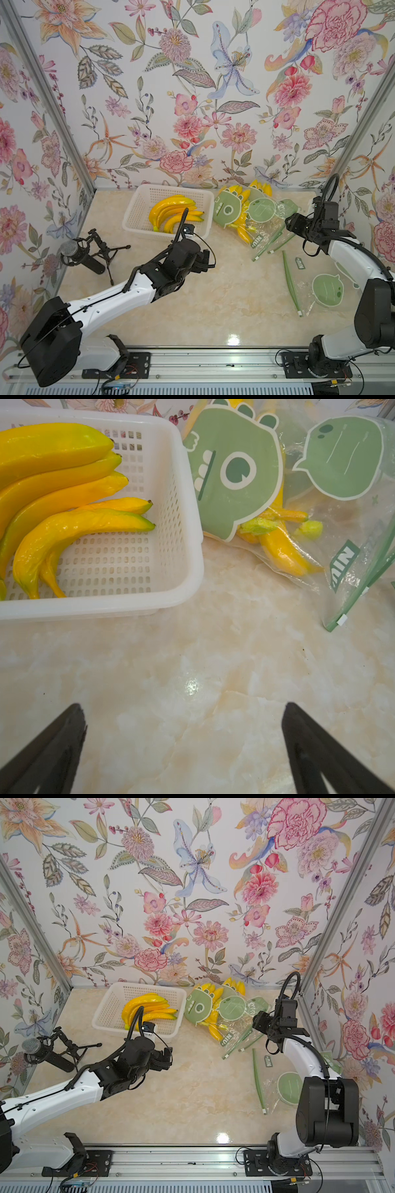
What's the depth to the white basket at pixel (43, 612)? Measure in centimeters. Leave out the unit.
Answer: 16.3
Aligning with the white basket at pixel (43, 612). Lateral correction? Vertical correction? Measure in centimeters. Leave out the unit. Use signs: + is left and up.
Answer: [10.4, 0.1]
